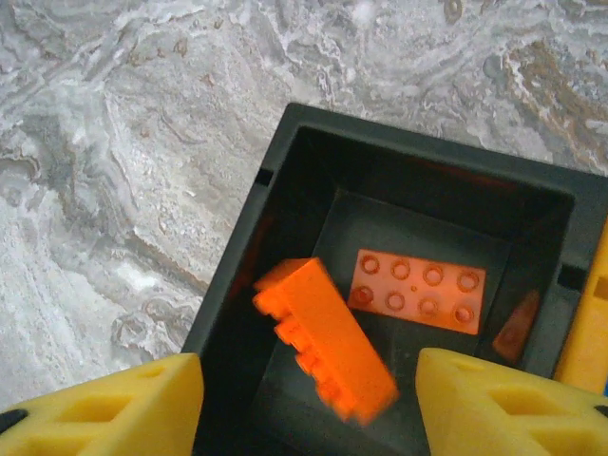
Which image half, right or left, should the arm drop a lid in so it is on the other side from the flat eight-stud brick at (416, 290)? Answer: Left
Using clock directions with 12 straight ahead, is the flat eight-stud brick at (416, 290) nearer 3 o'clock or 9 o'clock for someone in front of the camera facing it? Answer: 9 o'clock
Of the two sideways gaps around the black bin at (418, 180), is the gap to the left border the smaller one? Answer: No
